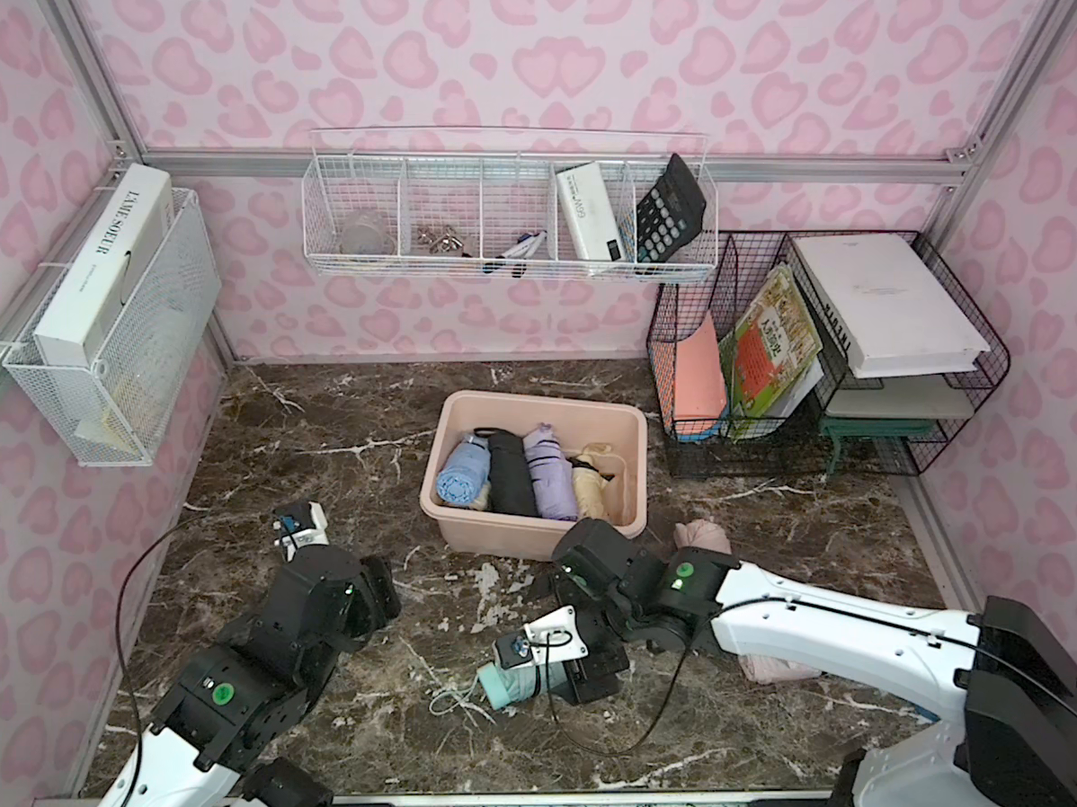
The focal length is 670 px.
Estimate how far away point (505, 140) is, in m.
0.97
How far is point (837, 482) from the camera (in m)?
1.06
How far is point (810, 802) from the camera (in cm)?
76.6
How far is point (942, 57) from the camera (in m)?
0.88
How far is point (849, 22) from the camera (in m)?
0.85
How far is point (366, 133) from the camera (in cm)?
95.6
